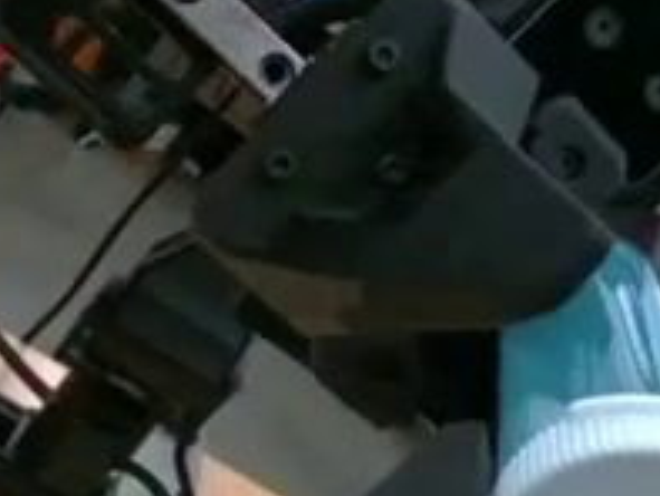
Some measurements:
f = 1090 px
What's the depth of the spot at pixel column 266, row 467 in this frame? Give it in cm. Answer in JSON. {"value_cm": 292.3}
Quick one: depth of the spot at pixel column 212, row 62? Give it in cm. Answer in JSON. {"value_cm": 19.7}
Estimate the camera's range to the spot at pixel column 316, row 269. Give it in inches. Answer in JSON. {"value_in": 6.3}
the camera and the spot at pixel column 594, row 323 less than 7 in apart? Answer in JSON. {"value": true}
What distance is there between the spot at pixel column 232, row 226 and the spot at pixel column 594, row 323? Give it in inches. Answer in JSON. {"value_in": 3.1}
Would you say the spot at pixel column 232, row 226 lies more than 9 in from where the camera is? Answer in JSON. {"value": false}
